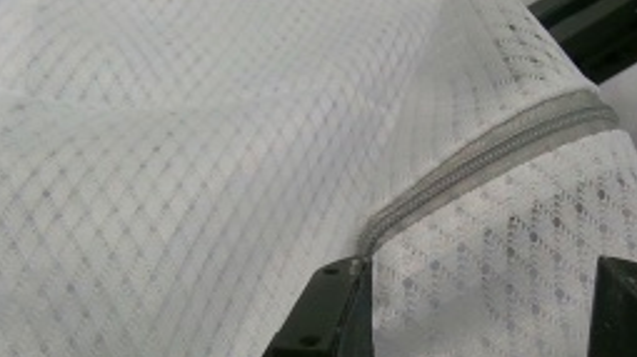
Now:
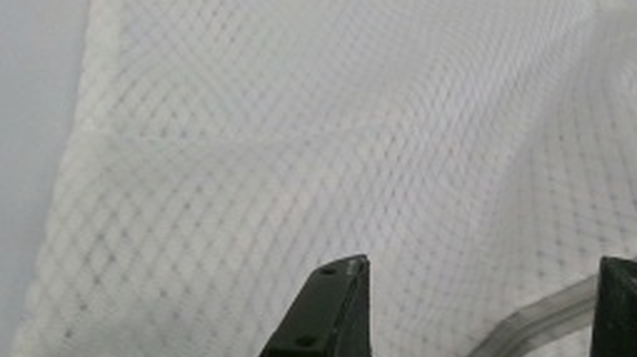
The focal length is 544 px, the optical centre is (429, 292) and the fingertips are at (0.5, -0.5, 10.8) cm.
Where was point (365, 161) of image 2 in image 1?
[300, 127]
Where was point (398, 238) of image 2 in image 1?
[335, 210]
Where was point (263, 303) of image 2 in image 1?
[172, 277]
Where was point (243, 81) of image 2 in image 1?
[178, 43]
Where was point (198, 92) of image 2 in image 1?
[124, 53]
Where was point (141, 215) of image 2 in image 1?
[36, 179]
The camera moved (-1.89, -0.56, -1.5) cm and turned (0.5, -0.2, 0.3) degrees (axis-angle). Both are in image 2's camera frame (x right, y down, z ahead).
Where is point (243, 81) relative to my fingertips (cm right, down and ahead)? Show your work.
Same point in image 1: (178, 43)
Lens distortion: small
With the camera's turn undone = (178, 43) rotated by (-0.5, 0.2, -0.3) degrees = (180, 50)
Parallax in x = 180 - 243 = -63 px
Pixels from centre = 180 - 429 = -249 px
Depth = (focal length * move right - pixels from centre * move ahead) / parallax = (544 * (-1.89) - (-249) * (-1.5)) / (-63) = (-1028.16 - 373.5) / (-63) = -1401.66 / (-63) = 22.2 cm
Right of the camera = (x - centre x) * depth / focal length = (243 - 429) * 22.2 / 544 = -7.6 cm
Down from the camera = (y - centre y) * depth / focal length = (81 - 292) * 22.2 / 544 = -8.6 cm
From the fingertips = (right, down, depth) - fingertips = (-7.6, -8.6, 22.2) - (0.5, -0.5, 10.8) = (-8.1, -8.1, 11.4) cm
Is that point where the fingertips would close? no
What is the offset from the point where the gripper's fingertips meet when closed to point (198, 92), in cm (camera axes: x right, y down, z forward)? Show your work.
Same point in image 1: (124, 53)
Lens distortion: small
With the camera's turn undone = (124, 53) rotated by (-0.5, 0.2, -0.3) degrees = (126, 61)
Parallax in x = 126 - 198 = -72 px
Pixels from centre = 126 - 429 = -303 px
Depth = (focal length * move right - pixels from centre * move ahead) / parallax = (544 * (-1.89) - (-303) * (-1.5)) / (-72) = (-1028.16 - 454.5) / (-72) = -1482.66 / (-72) = 20.6 cm
Right of the camera = (x - centre x) * depth / focal length = (198 - 429) * 20.6 / 544 = -8.7 cm
Down from the camera = (y - centre y) * depth / focal length = (92 - 292) * 20.6 / 544 = -7.6 cm
From the fingertips = (right, down, depth) - fingertips = (-8.7, -7.6, 20.6) - (0.5, -0.5, 10.8) = (-9.2, -7.1, 9.8) cm
Is that point where the fingertips would close? no
